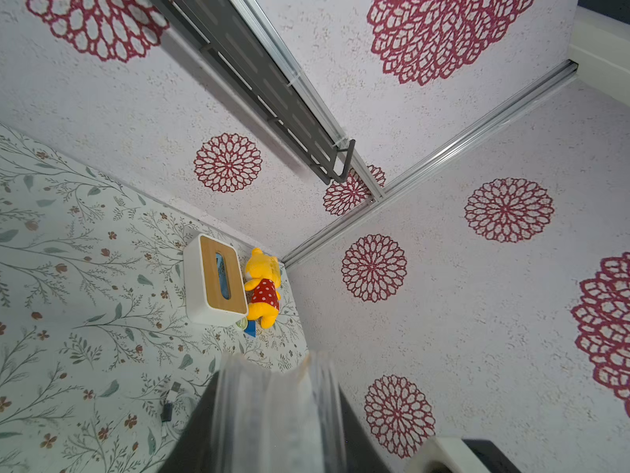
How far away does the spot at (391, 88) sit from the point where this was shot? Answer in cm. 63.2 cm or so.
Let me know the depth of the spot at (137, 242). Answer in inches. 18.6 in, roughly.
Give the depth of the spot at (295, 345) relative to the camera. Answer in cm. It's roughly 79.2 cm from the lens.
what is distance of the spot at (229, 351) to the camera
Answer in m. The spot at (229, 351) sits about 0.542 m away.
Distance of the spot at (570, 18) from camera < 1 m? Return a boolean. true
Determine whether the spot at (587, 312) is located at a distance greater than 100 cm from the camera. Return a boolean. false
